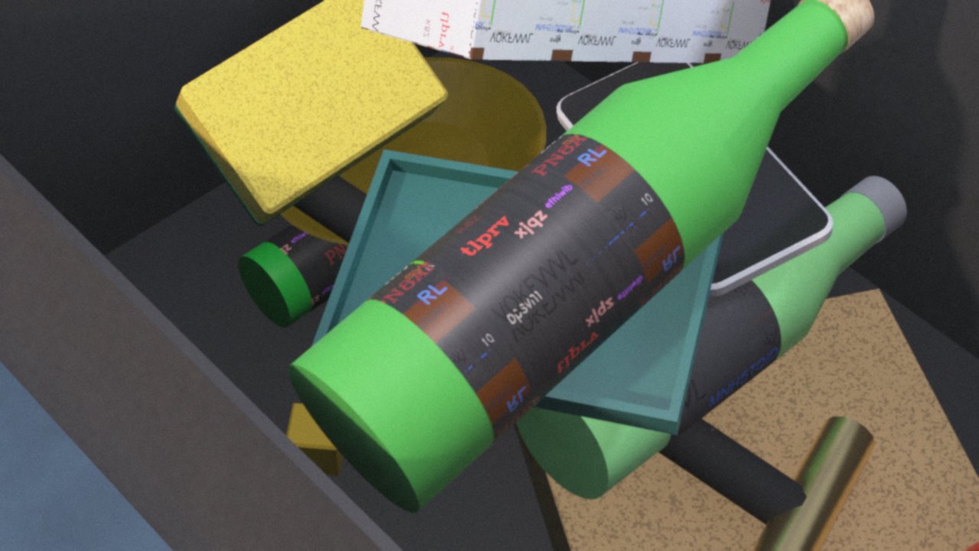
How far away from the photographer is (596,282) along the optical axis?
2.063 feet

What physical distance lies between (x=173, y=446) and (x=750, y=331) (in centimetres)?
26.3

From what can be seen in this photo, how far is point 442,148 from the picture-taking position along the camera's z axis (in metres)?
0.903

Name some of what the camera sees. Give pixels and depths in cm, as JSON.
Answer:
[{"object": "bottle", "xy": [556, 260], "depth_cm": 62.3}]

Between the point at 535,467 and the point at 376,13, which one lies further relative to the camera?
the point at 535,467

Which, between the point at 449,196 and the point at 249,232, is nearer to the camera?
the point at 449,196

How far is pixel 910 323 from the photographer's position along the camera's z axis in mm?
897

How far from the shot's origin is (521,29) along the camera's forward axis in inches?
27.04

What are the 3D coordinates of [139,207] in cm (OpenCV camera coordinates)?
(-20.0, -3.9, 91.9)

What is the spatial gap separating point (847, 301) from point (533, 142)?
18.8 centimetres

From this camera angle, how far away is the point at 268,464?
0.599 metres

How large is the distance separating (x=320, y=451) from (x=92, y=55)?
0.234 metres

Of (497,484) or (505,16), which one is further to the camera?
(497,484)

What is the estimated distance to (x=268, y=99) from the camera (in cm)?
74.3

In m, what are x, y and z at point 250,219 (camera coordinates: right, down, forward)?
(-0.140, -0.033, 0.941)

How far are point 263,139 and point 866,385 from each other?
32.8cm

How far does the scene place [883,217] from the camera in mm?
800

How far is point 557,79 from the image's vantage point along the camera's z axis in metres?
1.021
